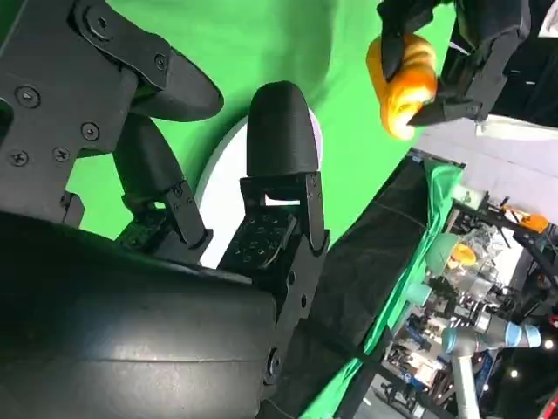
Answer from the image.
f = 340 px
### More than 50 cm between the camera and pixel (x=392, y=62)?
Nope

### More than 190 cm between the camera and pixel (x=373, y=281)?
Nope

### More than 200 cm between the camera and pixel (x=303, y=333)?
Nope

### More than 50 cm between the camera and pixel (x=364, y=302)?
Yep

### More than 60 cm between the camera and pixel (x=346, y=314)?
Yep

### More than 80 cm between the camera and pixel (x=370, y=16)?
Nope

